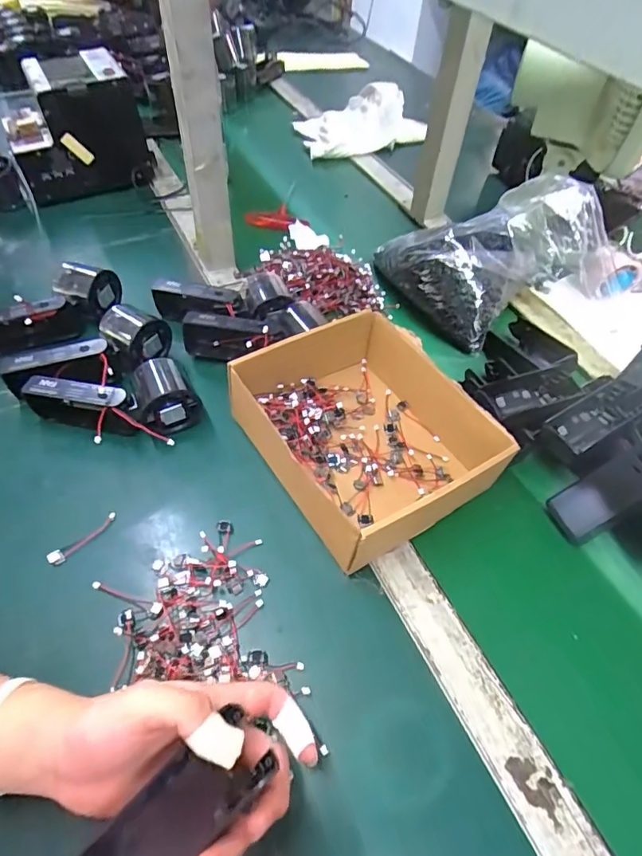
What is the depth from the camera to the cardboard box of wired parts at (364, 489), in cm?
47.2
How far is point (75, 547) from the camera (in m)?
0.427
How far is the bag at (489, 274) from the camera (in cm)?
62.5
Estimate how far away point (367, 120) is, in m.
0.847
